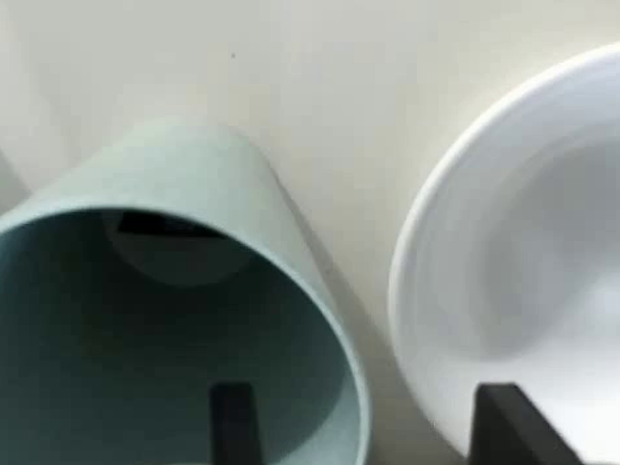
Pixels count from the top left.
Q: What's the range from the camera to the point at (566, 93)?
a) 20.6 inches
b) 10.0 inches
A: b
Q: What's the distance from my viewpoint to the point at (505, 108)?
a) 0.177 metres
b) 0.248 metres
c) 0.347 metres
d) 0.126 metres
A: b
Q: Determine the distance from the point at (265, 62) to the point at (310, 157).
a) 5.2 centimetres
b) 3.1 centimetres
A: b
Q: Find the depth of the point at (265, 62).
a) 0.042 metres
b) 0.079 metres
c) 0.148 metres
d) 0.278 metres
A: d
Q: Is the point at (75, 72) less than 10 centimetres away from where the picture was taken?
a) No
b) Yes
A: a
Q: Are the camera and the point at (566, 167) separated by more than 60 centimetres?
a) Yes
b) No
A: b
